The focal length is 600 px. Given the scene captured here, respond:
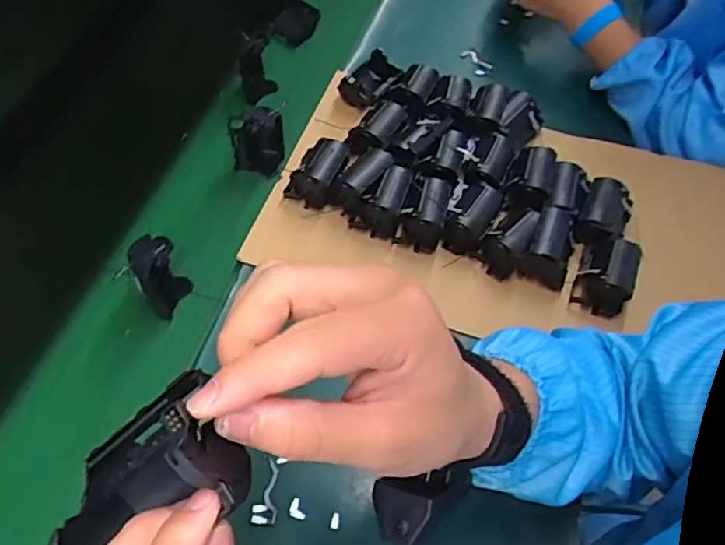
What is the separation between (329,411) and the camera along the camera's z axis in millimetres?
229

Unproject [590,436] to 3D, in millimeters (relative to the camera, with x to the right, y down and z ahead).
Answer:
(140, 100, 369)

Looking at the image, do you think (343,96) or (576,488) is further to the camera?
(343,96)

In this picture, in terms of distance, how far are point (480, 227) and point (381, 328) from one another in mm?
370

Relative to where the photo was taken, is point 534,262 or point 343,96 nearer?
point 534,262

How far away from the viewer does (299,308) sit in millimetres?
237

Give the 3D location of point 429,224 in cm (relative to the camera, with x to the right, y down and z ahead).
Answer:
(6.3, -4.5, 56.7)

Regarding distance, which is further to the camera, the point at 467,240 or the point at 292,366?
the point at 467,240

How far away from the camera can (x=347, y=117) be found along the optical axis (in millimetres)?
678

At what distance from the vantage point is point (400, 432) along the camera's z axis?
235 millimetres

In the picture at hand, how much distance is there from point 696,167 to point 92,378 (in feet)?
2.146

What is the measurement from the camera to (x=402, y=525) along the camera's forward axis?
297 mm

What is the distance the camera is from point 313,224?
2.009 feet

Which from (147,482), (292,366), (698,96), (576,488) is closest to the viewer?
(292,366)

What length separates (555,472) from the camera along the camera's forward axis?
1.164 feet

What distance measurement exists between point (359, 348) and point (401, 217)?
37.5 cm

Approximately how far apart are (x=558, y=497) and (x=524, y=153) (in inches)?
14.28

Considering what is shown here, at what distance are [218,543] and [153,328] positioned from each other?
1.207ft

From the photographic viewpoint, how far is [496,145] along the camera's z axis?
2.029ft

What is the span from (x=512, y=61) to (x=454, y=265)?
33.1cm

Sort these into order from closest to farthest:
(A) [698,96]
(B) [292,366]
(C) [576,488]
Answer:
(B) [292,366] → (C) [576,488] → (A) [698,96]

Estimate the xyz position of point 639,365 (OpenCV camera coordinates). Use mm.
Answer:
(179, 60, 388)

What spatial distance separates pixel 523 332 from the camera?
1.244 feet
